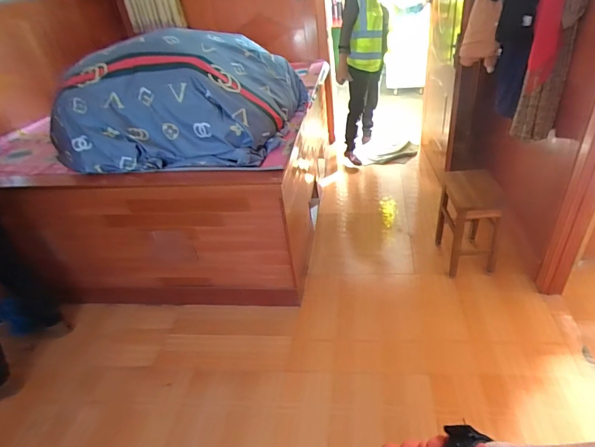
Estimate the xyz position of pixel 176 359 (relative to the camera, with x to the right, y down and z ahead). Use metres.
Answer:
(-0.487, 0.552, 1.603)

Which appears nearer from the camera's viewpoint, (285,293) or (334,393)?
(334,393)

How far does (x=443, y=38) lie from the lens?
7.392ft

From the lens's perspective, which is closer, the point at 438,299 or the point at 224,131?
the point at 224,131

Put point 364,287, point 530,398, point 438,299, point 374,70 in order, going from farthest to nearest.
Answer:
point 374,70
point 364,287
point 438,299
point 530,398

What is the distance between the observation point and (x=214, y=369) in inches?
63.07

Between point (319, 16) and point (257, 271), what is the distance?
185.7 centimetres

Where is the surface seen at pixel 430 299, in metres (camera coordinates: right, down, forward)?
(0.627, 0.355, 1.730)

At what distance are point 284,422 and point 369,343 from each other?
45.1 centimetres

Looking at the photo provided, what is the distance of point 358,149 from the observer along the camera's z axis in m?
2.818

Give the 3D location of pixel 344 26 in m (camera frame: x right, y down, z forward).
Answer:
(0.307, -1.259, 2.417)

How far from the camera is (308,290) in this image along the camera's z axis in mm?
1906

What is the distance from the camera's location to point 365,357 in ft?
5.047

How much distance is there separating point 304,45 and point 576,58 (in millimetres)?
1797

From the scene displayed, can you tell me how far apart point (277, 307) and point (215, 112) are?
91.3cm

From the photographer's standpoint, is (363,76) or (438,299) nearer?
(438,299)

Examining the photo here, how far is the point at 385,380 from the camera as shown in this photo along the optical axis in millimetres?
1424

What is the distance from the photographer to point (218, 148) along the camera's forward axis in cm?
157.2

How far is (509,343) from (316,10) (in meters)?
2.352

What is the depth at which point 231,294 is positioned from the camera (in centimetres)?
184.8

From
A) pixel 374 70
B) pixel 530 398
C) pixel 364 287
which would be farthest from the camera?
pixel 374 70

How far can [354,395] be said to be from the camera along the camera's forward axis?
140.6cm

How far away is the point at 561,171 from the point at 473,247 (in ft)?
1.941
